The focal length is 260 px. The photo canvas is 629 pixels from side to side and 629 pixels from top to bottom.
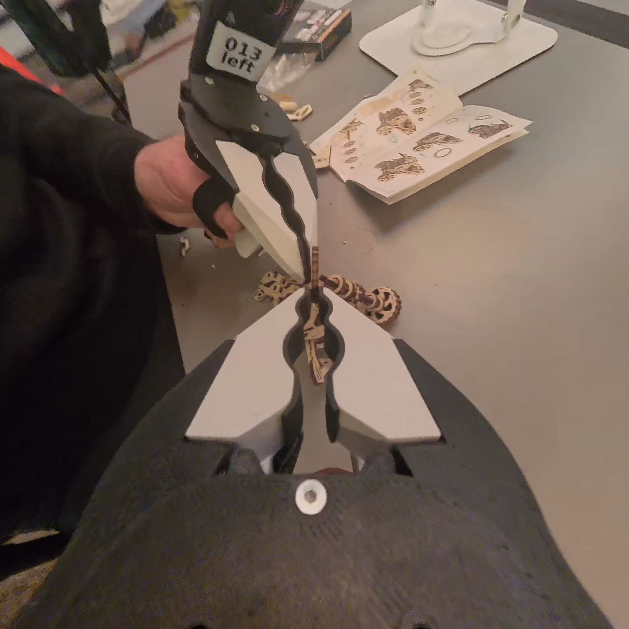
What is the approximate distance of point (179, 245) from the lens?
330 millimetres

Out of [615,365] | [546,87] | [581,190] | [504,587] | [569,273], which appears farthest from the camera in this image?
[546,87]

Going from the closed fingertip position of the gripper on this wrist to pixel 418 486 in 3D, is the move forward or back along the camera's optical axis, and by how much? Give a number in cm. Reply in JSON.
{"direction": "back", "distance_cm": 10.1}

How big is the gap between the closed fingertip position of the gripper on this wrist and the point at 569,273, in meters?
0.211

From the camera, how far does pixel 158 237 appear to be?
345mm

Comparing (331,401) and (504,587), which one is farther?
(331,401)

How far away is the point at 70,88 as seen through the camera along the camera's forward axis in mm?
2551

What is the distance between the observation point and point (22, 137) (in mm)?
226

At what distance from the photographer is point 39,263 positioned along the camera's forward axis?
0.202 metres

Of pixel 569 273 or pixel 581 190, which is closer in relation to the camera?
pixel 569 273

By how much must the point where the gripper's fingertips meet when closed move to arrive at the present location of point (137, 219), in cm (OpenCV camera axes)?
(-16.6, -7.4, 9.4)

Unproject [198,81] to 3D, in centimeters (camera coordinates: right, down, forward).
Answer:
(-7.7, -15.3, 17.4)

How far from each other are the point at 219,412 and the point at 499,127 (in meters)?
0.349

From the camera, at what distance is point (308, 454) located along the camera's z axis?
0.661 feet

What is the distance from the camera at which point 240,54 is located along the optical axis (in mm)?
176

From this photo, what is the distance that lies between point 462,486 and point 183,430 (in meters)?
0.064

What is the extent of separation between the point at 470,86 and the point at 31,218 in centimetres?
46.4

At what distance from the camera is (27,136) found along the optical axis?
0.227 m

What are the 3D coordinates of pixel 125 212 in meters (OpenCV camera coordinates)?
(-0.174, -0.094, 0.243)

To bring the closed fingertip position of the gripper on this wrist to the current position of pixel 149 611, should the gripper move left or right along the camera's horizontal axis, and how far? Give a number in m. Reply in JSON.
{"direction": "left", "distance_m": 0.024}

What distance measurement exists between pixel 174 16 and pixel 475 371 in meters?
0.983

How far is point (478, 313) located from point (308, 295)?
0.162 metres

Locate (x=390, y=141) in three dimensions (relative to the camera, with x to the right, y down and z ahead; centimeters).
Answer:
(8.8, -19.9, 30.3)

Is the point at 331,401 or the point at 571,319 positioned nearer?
the point at 331,401

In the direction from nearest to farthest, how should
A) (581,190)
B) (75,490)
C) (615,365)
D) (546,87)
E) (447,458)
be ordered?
(447,458)
(615,365)
(581,190)
(75,490)
(546,87)

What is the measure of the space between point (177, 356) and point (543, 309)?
1.075 ft

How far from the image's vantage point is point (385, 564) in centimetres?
4.2
